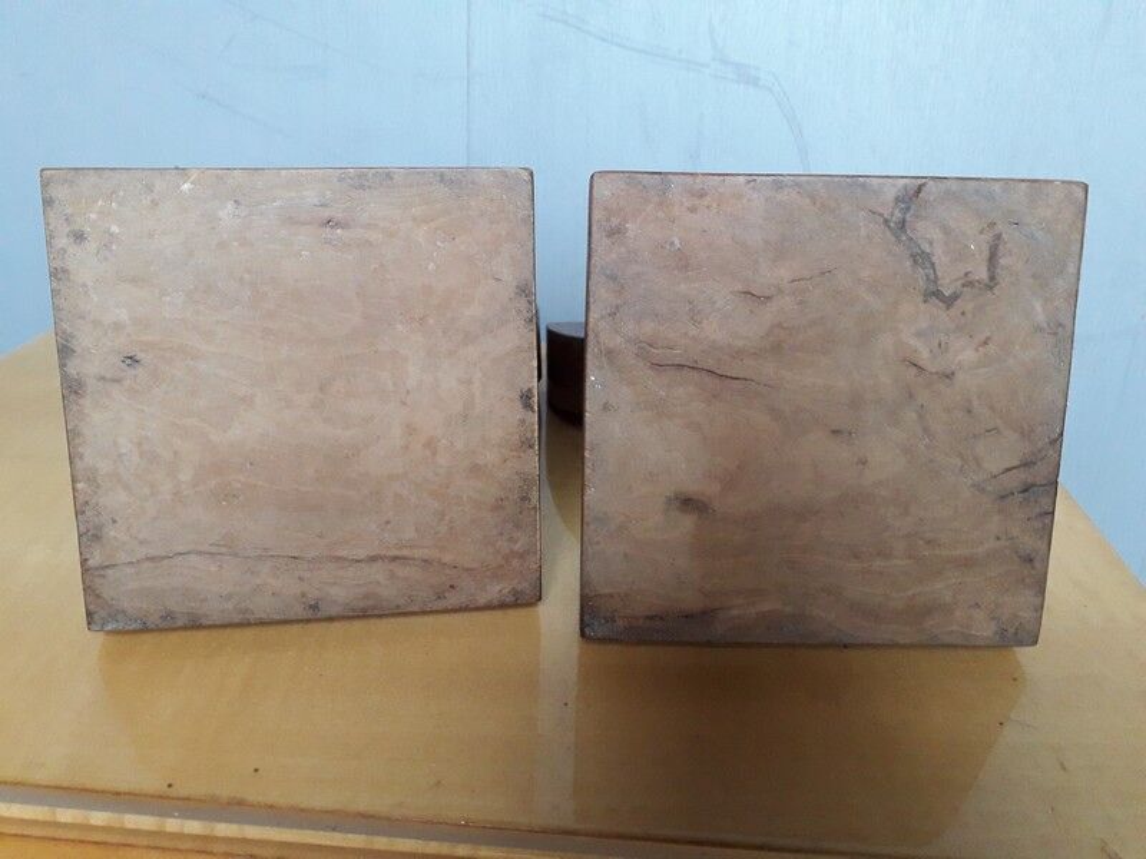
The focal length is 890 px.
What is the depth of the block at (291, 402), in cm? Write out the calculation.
Opposite edges: (63, 399), (541, 399)
Physical size ≈ 14.1 cm
Size in pixels = 541 - 63 = 478 px
Distance = focal length * physical size / size in pixels = 890 * 14.1 / 478 = 26.3 cm
